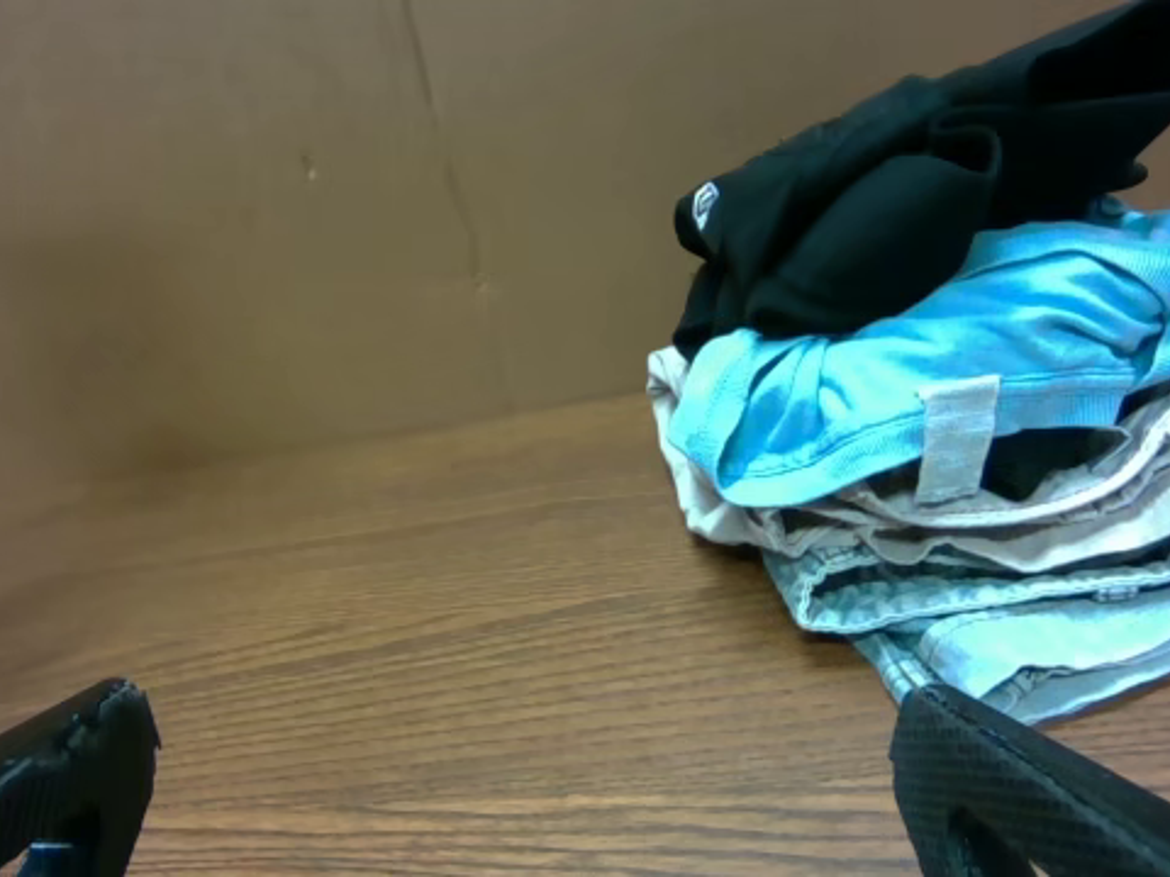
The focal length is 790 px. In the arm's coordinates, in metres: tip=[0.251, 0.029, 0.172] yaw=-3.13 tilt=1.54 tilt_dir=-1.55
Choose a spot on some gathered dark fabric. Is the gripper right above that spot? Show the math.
Gathered dark fabric: pixel (834, 227)
Going straight down, the gripper lands: below the image
Offset right in the image ~ 0.118 m
Offset up in the image ~ 0.240 m
Image right, in the arm's axes = (cos(yaw), sin(yaw)) = (cos(-3.13), sin(-3.13)) = (-1.000, -0.012)
Image up, in the arm's axes = (-sin(yaw), cos(yaw)) = (0.012, -1.000)
Move = offset right * image right + offset up * image up = 0.118 * (-1.000, -0.012) + 0.240 * (0.012, -1.000) = (-0.115, -0.241) m
New position = tip + move = (0.251, 0.029) + (-0.115, -0.241) = (0.136, -0.212) m
Distance to move = sqrt((-0.115)**2 + (-0.241)**2) = 0.267 m
Lined up (within 0.02 m)? 0.267 >= 0.02, so no
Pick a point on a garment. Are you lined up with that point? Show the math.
Garment: pixel (1090, 308)
Going straight down, the gripper lands: below the image
Offset right in the image ~ 0.194 m
Offset up in the image ~ 0.204 m
Image right, in the arm's axes = (cos(yaw), sin(yaw)) = (cos(-3.13), sin(-3.13)) = (-1.000, -0.012)
Image up, in the arm's axes = (-sin(yaw), cos(yaw)) = (0.012, -1.000)
Move = offset right * image right + offset up * image up = 0.194 * (-1.000, -0.012) + 0.204 * (0.012, -1.000) = (-0.192, -0.206) m
New position = tip + move = (0.251, 0.029) + (-0.192, -0.206) = (0.059, -0.177) m
Distance to move = sqrt((-0.192)**2 + (-0.206)**2) = 0.282 m
Lined up (within 0.02 m)? 0.282 >= 0.02, so no
